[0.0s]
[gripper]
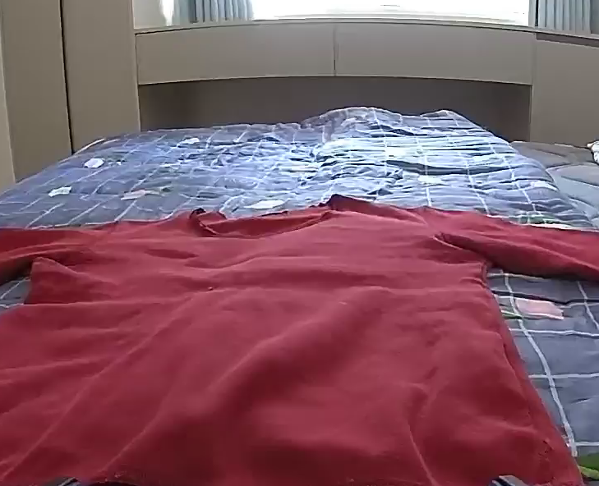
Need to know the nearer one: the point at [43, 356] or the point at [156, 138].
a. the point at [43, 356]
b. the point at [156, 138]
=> a
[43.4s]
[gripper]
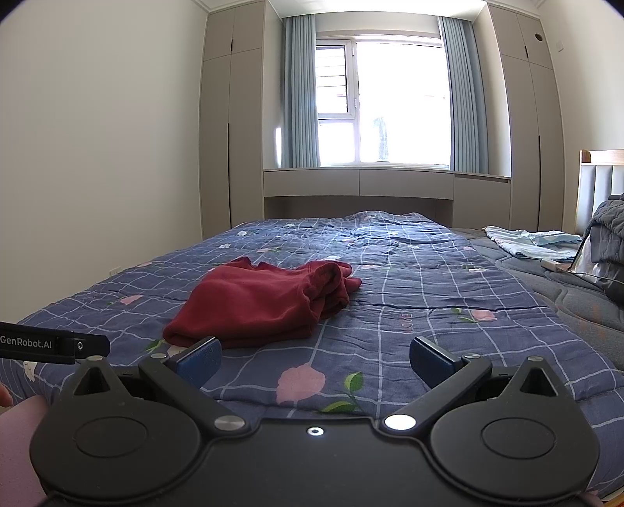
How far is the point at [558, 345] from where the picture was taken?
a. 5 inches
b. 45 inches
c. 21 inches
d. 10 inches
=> d
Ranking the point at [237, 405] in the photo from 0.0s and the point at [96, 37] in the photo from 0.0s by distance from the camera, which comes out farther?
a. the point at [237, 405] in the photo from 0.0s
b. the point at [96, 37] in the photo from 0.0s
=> b
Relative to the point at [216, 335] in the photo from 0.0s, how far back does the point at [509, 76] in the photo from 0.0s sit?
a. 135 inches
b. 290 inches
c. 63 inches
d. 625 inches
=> c
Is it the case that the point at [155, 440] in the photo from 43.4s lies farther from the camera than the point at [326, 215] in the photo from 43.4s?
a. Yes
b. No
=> b
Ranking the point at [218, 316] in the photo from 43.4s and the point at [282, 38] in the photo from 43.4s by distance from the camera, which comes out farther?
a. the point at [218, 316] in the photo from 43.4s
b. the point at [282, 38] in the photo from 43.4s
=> b
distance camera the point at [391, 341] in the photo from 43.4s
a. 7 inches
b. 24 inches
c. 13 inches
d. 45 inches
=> c
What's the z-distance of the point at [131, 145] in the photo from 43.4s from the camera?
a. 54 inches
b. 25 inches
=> a
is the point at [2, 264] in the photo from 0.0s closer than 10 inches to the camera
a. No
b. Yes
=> a
